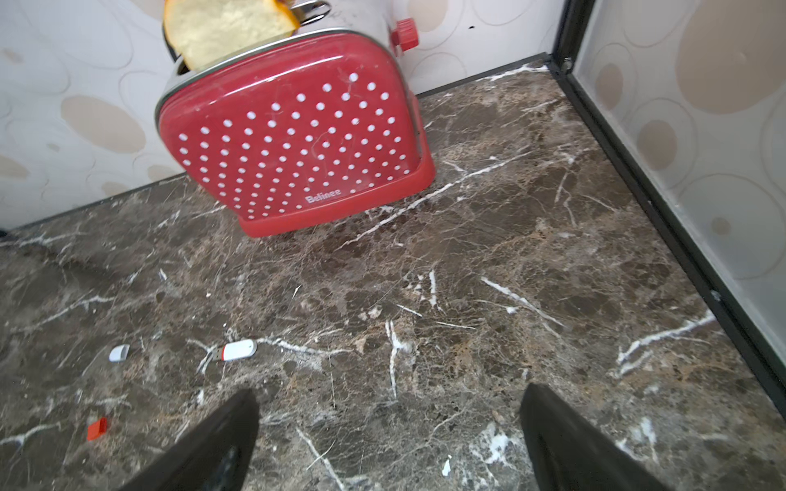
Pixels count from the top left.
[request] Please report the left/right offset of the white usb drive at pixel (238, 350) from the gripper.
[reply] 184mm to the left.
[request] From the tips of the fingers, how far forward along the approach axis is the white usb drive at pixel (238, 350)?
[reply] 175mm.
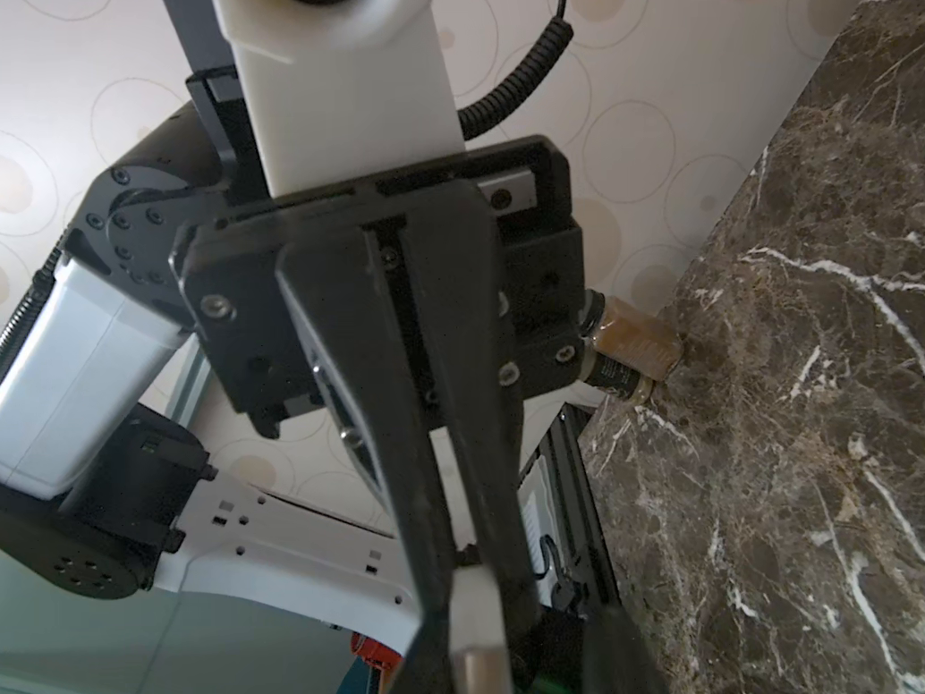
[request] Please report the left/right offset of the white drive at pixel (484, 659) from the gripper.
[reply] 6mm to the left.
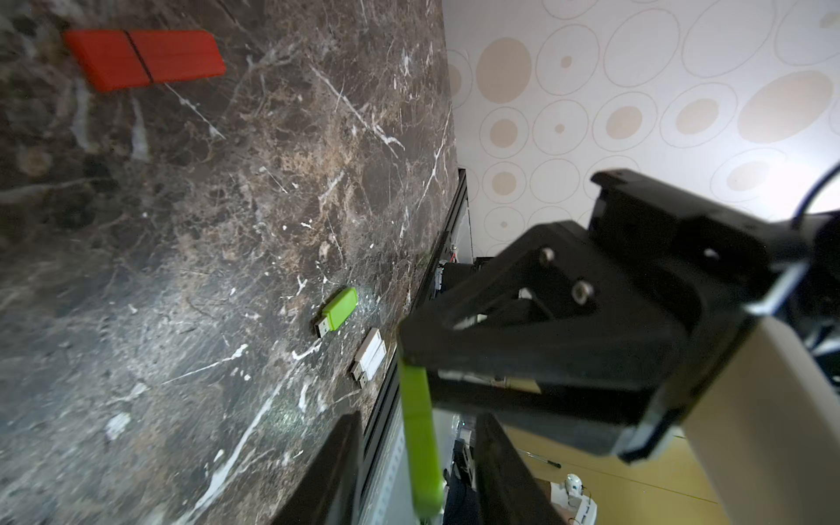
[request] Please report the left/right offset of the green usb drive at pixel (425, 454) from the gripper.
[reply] 2mm to the right.
